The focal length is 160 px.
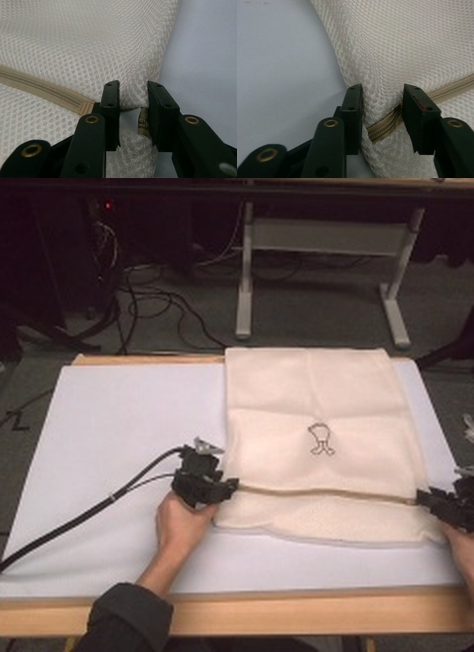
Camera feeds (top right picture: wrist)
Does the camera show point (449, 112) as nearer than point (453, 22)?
Yes

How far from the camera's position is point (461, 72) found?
0.143 m

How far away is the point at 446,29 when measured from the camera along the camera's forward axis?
0.546 ft

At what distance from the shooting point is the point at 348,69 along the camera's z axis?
0.356 feet

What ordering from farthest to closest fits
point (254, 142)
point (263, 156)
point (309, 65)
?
point (309, 65) → point (254, 142) → point (263, 156)

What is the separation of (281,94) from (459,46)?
0.171 meters

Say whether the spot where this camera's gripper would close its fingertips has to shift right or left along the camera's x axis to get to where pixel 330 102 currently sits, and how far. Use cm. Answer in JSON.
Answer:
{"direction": "left", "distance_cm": 3.6}

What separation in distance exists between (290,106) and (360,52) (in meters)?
0.060

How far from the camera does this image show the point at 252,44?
12.5 centimetres

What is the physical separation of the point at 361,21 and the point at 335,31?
1.34 inches

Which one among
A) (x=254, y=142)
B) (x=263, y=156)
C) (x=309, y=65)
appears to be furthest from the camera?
(x=309, y=65)

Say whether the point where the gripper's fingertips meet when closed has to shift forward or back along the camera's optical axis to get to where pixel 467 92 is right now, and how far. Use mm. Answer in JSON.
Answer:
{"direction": "forward", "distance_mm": 26}

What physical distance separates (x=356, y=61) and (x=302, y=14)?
0.245 ft

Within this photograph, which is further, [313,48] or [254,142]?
[313,48]

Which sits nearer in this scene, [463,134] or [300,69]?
[463,134]

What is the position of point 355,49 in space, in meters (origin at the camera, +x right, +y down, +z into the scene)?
(0.001, -0.028, 0.112)

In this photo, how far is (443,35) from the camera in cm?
16.3

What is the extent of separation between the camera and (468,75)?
0.144 metres

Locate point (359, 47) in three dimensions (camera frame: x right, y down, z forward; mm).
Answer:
(3, -30, 116)

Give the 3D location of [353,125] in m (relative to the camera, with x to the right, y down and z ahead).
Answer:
(-0.001, 0.017, 0.074)

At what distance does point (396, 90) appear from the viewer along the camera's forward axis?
10.7 centimetres

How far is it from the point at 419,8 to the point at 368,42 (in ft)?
0.272

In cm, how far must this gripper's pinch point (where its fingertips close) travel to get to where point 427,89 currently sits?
3.9

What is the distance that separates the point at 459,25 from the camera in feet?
0.554

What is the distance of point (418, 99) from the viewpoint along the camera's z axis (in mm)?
80

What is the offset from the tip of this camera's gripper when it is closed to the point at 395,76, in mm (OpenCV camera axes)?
(13, -16, 10)

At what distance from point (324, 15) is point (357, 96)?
0.083 meters
